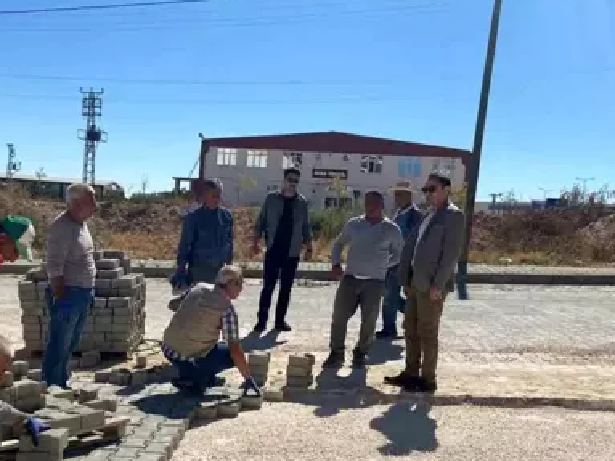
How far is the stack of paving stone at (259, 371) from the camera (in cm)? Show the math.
Endpoints: (263, 352), (259, 386)
Physical span ≈ 30.1 cm
Apparent span = √((263 − 259)² + (386 − 352)²) = 34 px
Focal length ≈ 810 px
Distance from the camera = focal length × physical span / apparent span = 810 × 30.1 / 34 = 717.1 cm
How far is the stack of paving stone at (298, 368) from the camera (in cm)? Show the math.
Endpoints: (300, 353), (300, 387)
Physical span ≈ 29.7 cm
Apparent span = 387 − 353 = 34 px
Distance from the camera = focal length × physical span / apparent span = 810 × 29.7 / 34 = 707.6 cm
